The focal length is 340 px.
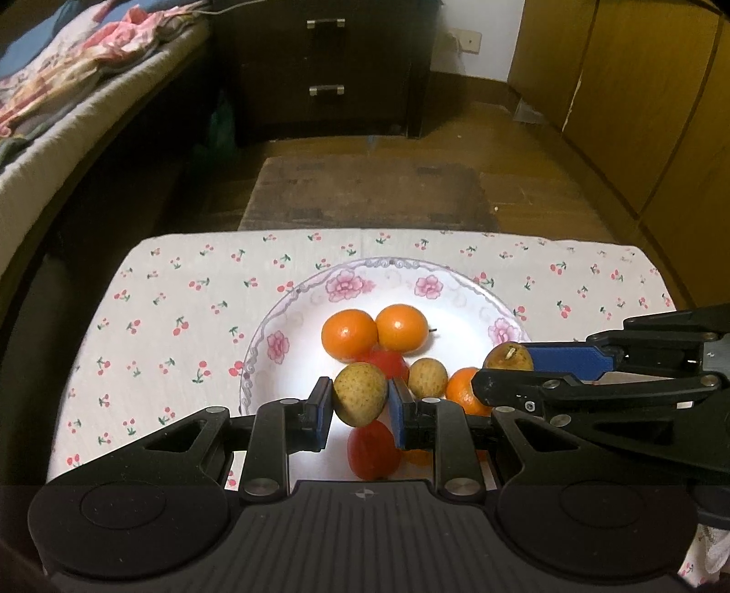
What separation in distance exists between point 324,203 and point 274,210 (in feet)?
0.175

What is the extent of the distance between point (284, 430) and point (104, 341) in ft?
0.791

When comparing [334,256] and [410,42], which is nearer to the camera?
[334,256]

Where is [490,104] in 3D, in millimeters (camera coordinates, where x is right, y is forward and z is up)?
(523, 1168, 845)

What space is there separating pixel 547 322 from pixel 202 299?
0.939ft

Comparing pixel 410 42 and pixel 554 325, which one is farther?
pixel 410 42

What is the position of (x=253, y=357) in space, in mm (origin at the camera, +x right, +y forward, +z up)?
(-67, 196, -30)

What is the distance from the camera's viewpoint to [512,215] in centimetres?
74.8

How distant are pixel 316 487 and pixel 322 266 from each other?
235 millimetres

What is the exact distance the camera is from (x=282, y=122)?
840mm

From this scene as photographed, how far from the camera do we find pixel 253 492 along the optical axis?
2.25 inches

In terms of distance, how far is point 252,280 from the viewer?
271 mm

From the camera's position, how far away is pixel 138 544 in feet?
0.118

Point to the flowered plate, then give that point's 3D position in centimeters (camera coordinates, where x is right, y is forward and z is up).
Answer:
[274,319], at (-5.8, 21.4, -0.8)

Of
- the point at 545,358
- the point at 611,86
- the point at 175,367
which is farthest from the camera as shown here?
the point at 611,86

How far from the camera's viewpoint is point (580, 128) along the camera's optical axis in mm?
760

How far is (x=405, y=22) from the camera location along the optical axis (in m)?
0.629

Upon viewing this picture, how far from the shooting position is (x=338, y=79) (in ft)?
2.475
